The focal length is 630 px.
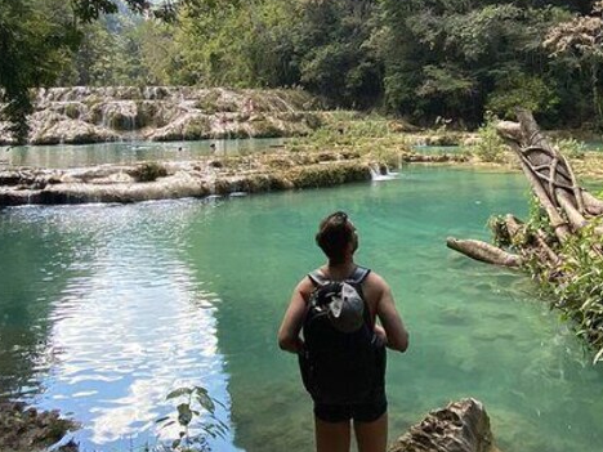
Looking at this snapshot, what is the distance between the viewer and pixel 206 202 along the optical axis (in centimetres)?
1777

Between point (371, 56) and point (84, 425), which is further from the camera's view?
point (371, 56)

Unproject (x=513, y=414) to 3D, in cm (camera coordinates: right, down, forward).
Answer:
(180, 159, 511)

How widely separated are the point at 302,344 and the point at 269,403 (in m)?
3.25

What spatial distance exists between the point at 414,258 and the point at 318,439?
8.41 meters

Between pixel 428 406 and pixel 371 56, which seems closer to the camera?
pixel 428 406

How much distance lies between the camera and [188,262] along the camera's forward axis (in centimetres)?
1091

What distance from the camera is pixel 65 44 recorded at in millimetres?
9765

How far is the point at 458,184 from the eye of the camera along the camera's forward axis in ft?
61.7

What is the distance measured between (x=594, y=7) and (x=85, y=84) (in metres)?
40.4

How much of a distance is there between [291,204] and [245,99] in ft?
76.8

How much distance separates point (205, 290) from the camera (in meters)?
9.15

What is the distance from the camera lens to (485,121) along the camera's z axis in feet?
110

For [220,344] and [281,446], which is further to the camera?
[220,344]

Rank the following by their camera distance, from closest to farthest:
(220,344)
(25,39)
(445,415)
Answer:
(445,415), (220,344), (25,39)

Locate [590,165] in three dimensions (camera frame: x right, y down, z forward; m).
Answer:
(9.39, -1.96, 19.88)

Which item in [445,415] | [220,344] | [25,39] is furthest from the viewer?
[25,39]

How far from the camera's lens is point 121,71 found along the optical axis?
6644 centimetres

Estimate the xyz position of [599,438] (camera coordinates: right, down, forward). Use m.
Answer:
(2.31, 1.65, 4.63)

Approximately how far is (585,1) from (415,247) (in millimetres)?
29030

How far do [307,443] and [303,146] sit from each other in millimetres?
23501

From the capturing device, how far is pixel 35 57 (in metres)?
9.47

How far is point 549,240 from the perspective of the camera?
8.98m
